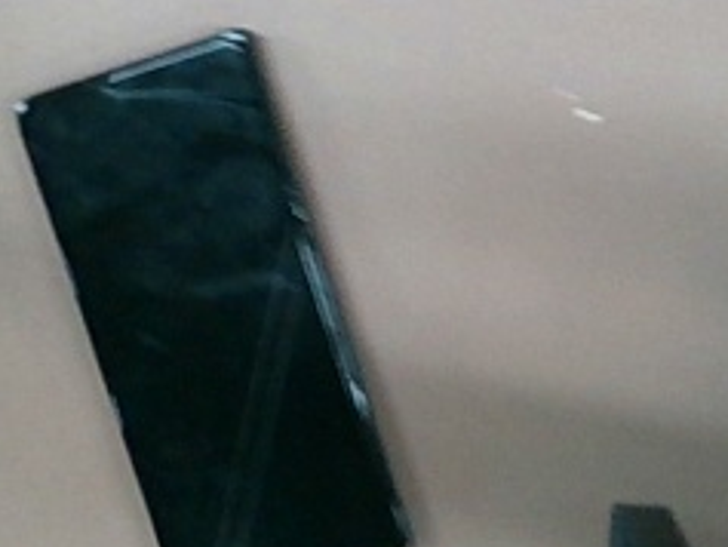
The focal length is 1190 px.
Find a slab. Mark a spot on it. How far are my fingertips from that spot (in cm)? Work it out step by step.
Where the fingertips would meet: at (270, 533), depth ≈ 16.4 cm
Slab: at (219, 311), depth ≈ 34.4 cm
Ahead = object depth - fingertip depth = 34.4 - 16.4 = 18.0 cm
Right of the fingertips ≈ -2.6 cm
Down from the fingertips ≈ 0.1 cm
Distance = √(ahead² + right² + down²) = √(18.0² + (-2.6)² + 0.1²) = 18.2 cm
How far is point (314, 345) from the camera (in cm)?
34.4
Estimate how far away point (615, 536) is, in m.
0.144
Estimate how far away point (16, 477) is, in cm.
36.1
